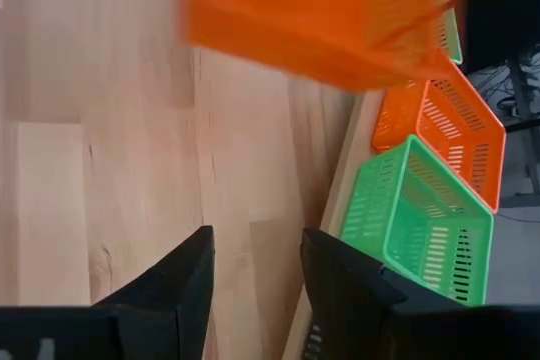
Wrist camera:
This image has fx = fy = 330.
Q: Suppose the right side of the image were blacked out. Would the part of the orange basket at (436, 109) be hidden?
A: yes
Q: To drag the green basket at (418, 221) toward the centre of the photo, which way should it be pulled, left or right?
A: left
